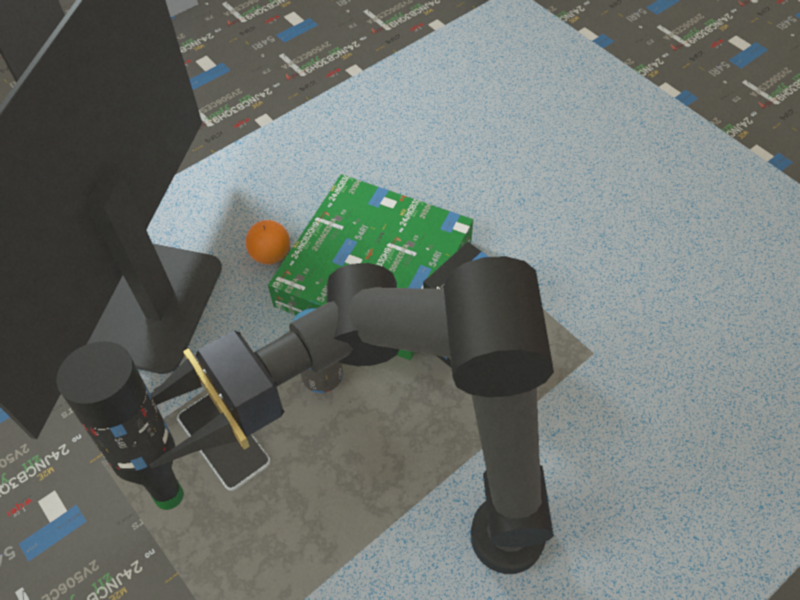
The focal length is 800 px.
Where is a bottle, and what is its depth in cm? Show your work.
Location: (121, 417)
Opposite edges: (98, 447), (157, 407)
Size in pixels = sqrt((157 - 98)^2 + (447 - 407)^2) = 71 px
Physical size ≈ 5.8 cm
Depth = focal length * physical size / size in pixels = 800 * 5.8 / 71 = 65.4 cm
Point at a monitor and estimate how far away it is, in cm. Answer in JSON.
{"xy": [84, 208], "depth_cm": 100.8}
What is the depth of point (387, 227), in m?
1.25
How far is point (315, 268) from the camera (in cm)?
121.4
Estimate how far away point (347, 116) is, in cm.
147.7
